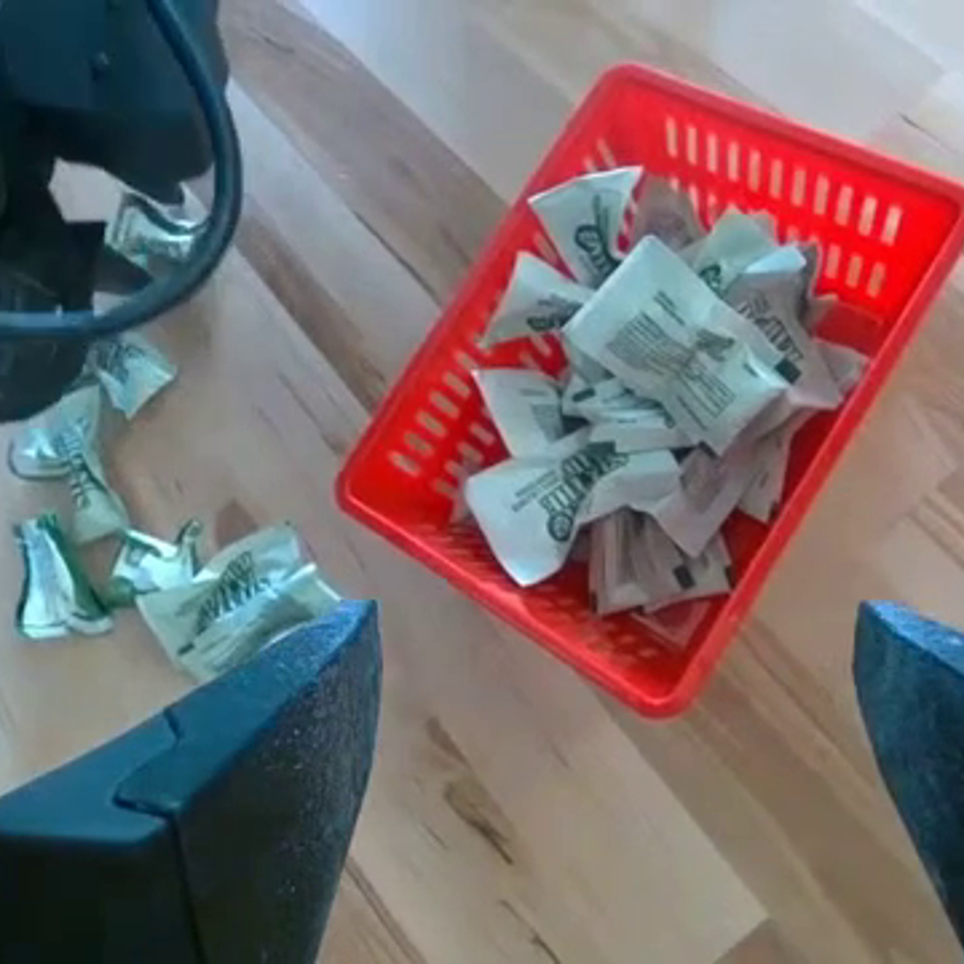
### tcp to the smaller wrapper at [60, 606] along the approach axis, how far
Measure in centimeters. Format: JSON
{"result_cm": 18.6}

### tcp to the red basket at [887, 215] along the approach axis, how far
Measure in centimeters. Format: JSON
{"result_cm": 15.2}

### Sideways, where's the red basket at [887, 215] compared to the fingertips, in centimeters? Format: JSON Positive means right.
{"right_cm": 8.1}

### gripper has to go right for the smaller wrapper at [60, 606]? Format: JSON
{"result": false}

